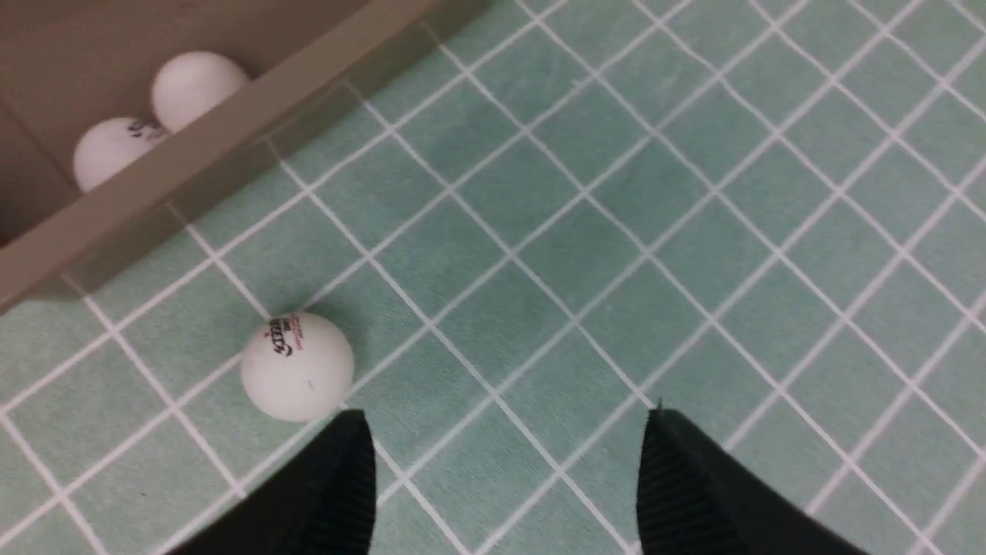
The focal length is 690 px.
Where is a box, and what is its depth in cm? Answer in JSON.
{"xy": [87, 48], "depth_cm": 30.2}
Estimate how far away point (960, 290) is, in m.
0.314
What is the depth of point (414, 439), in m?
0.268
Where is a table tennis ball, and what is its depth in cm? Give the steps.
Location: (296, 363)
Edges: (240, 367), (353, 367)
Apparent size = 353 - 240 = 113 px
Real size ≈ 3.8 cm
Depth = focal length × real size / apparent size = 690 × 3.8 / 113 = 23.2 cm
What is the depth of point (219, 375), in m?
0.268
